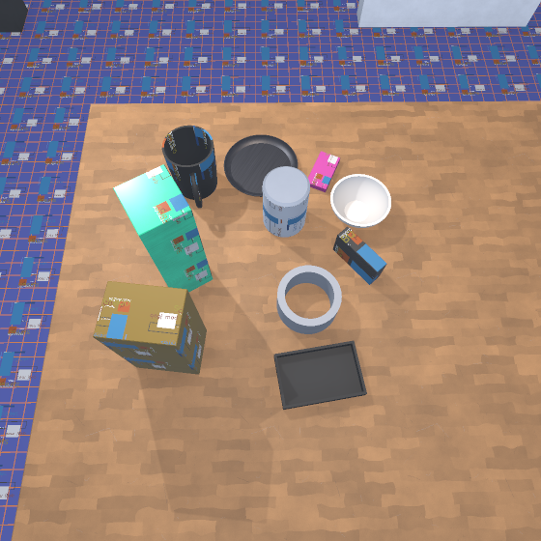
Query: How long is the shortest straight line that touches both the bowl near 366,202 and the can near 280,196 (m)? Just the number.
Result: 0.04
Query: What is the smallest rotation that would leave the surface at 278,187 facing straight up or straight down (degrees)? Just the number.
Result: 0
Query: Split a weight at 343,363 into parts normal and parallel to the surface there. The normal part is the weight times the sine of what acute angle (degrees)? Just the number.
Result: 90
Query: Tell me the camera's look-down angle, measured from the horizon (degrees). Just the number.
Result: 67
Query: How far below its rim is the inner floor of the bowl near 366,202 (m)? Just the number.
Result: 0.04
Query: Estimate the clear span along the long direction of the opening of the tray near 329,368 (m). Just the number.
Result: 0.12
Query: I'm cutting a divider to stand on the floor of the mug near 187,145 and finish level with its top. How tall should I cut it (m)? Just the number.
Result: 0.10
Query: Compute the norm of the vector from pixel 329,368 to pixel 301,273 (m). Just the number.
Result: 0.15
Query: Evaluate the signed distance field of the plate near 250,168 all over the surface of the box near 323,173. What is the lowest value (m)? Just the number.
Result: 0.02
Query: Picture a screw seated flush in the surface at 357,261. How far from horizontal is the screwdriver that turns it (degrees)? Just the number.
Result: 1
